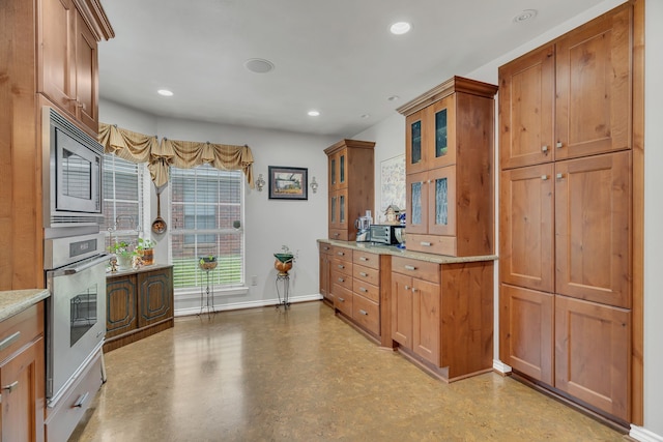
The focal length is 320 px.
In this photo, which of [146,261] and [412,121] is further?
[146,261]

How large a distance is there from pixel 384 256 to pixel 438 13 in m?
2.07

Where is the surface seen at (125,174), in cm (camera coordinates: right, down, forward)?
(-249, -56, 382)

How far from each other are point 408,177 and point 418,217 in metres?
0.43

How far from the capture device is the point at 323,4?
2.00 metres

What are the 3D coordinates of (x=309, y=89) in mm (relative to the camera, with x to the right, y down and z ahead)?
(-233, -1379, 3311)

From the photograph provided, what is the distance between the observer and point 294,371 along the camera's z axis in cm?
271

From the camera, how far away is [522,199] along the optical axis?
245 centimetres

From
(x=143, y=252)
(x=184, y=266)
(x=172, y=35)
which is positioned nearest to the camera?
(x=172, y=35)

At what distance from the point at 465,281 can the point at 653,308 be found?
1.08 metres

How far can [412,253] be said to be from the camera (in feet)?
9.43

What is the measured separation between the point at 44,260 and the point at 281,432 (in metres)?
1.57

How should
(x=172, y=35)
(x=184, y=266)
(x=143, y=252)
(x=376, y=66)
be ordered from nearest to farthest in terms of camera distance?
(x=172, y=35) < (x=376, y=66) < (x=143, y=252) < (x=184, y=266)

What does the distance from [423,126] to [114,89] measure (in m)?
3.17

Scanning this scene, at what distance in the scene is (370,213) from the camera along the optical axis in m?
4.57

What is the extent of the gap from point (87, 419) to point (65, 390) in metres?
0.72

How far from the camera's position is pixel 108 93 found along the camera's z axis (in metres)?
3.40

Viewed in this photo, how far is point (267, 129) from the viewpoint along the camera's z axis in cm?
475

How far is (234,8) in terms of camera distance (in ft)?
6.68

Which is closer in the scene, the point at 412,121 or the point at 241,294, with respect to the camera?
the point at 412,121

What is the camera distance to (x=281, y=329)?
3723 millimetres

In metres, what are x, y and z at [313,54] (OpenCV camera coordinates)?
(-0.15, -1.38, 2.61)

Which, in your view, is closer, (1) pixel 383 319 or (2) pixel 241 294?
(1) pixel 383 319
